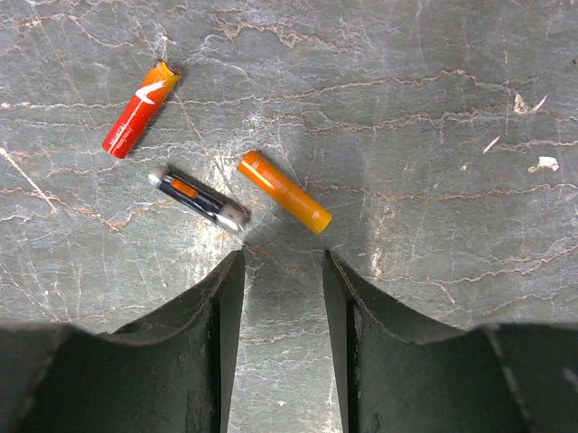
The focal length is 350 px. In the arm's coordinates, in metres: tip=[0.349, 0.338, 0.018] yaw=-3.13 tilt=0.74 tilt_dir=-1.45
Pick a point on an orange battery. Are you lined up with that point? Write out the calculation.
Orange battery: at (254, 166)
Spot straight below the gripper: (283, 257)
Offset right in the picture ~ -0.011 m
Offset up in the picture ~ 0.040 m
Picture right, in the arm's axes = (cos(yaw), sin(yaw)) = (cos(-3.13), sin(-3.13)) = (-1.000, -0.012)
Picture up, in the arm's axes = (-sin(yaw), cos(yaw)) = (0.012, -1.000)
Move = offset right * picture right + offset up * picture up = -0.011 * (-1.000, -0.012) + 0.040 * (0.012, -1.000) = (0.011, -0.040) m
New position = tip + move = (0.349, 0.338) + (0.011, -0.040) = (0.360, 0.298) m
Length of the move = sqrt(0.011**2 + (-0.040)**2) = 0.041 m
Lined up (within 0.02 m)? 0.041 >= 0.02, so no
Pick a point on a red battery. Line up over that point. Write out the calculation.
Red battery: at (153, 90)
Spot straight below the gripper: (283, 257)
Offset right in the picture ~ -0.048 m
Offset up in the picture ~ 0.070 m
Picture right, in the arm's axes = (cos(yaw), sin(yaw)) = (cos(-3.13), sin(-3.13)) = (-1.000, -0.012)
Picture up, in the arm's axes = (-sin(yaw), cos(yaw)) = (0.012, -1.000)
Move = offset right * picture right + offset up * picture up = -0.048 * (-1.000, -0.012) + 0.070 * (0.012, -1.000) = (0.049, -0.069) m
New position = tip + move = (0.349, 0.338) + (0.049, -0.069) = (0.398, 0.269) m
Length of the move = sqrt(0.049**2 + (-0.069)**2) = 0.085 m
Lined up before moving (within 0.02 m)? 0.085 >= 0.02, so no
